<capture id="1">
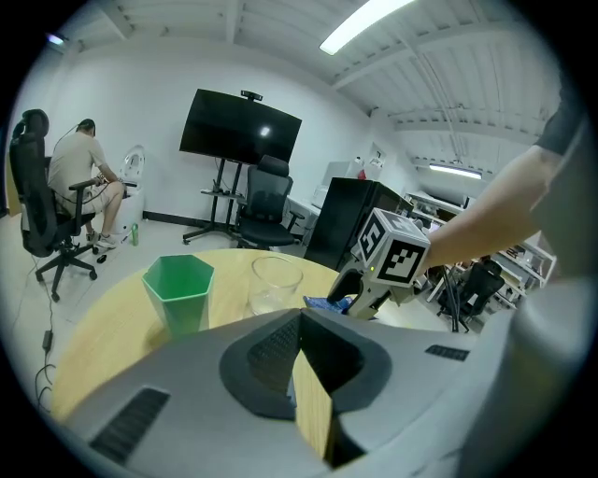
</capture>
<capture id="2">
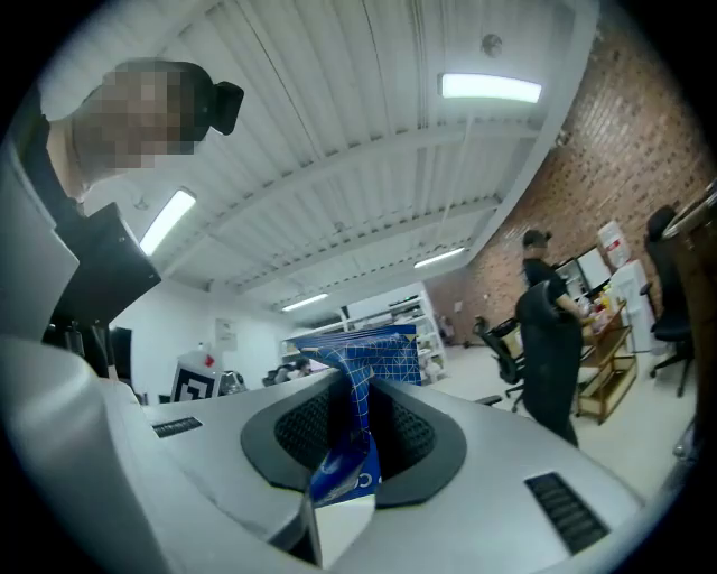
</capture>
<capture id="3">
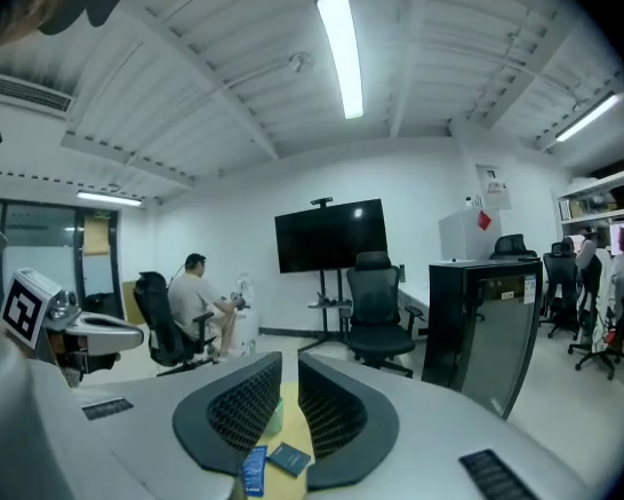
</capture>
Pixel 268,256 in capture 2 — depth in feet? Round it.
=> 14 feet
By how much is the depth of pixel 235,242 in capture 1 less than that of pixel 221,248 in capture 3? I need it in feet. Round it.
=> 5 feet
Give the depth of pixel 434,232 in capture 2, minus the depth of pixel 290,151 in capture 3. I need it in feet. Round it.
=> 3 feet
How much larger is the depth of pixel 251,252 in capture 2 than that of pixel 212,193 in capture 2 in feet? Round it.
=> 6 feet
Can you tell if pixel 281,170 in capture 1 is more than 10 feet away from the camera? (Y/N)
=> N
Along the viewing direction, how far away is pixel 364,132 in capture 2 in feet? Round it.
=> 7 feet
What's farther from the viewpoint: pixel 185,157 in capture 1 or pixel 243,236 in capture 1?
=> pixel 185,157 in capture 1
